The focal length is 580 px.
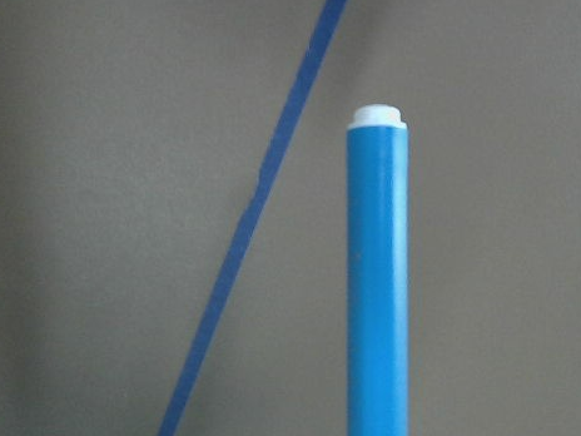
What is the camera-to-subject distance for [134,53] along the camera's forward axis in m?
0.297

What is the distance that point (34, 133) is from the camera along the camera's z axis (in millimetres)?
308

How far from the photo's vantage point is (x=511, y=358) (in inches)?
16.31

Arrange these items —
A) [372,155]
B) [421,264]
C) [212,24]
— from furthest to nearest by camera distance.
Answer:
[421,264] → [212,24] → [372,155]

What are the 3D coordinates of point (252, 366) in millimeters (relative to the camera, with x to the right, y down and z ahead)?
(-25, 97, 387)

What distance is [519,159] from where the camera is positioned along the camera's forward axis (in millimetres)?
349

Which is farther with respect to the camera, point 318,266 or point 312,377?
point 312,377

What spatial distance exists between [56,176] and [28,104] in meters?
0.040

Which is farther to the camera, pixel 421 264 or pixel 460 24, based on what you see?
pixel 421 264

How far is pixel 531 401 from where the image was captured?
0.435 m

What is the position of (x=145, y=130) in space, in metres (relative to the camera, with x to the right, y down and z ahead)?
(-0.078, -0.047, 0.315)

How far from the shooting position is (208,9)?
0.292 metres

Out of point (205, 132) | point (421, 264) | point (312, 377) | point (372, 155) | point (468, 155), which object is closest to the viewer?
point (372, 155)

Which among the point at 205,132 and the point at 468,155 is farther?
the point at 468,155

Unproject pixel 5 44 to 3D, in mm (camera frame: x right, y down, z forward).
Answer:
(-139, -85, 288)

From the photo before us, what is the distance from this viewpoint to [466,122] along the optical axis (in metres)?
0.334

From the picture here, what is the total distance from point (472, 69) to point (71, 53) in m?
0.215

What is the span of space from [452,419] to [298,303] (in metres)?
0.161

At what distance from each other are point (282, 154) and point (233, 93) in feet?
0.139

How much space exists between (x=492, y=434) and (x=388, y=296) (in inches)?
14.38

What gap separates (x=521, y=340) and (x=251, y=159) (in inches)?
9.32

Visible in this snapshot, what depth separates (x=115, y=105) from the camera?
30.7 centimetres

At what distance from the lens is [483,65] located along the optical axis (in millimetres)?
321
